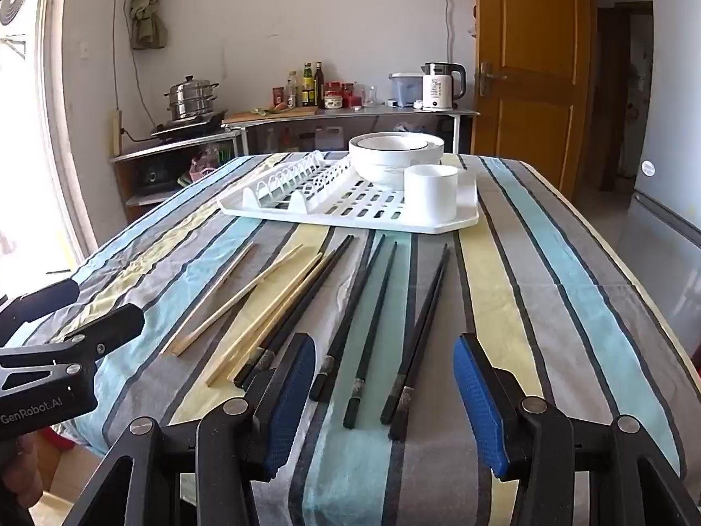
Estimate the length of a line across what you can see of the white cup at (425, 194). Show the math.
True span ≈ 6.3 cm
Edge pixels: (404, 194), (456, 194)
Span in the image = 456 - 404 = 52 px
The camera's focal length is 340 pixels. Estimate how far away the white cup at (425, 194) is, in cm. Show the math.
Distance = focal length · true span / span in the image = 340 · 6.3 / 52 = 41.2 cm
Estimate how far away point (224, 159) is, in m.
1.406
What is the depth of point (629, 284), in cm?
30.8
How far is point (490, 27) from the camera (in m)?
1.314
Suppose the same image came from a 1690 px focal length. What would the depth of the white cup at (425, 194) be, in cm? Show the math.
Distance = focal length · true span / span in the image = 1690 · 6.3 / 52 = 204.8 cm
